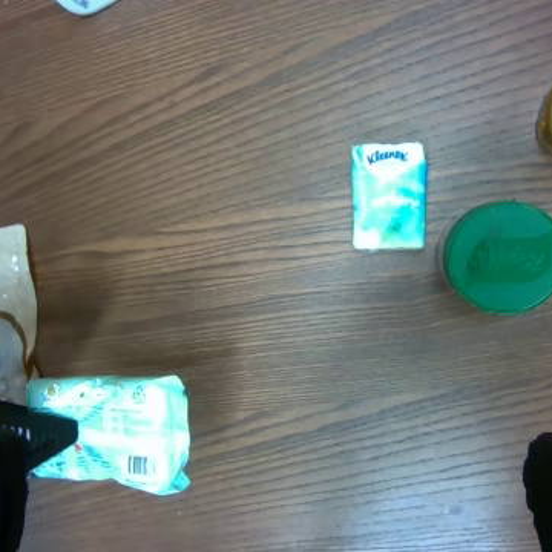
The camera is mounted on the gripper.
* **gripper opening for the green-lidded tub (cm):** 6.7
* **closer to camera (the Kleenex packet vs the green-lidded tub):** green-lidded tub
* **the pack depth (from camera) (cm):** 32.4
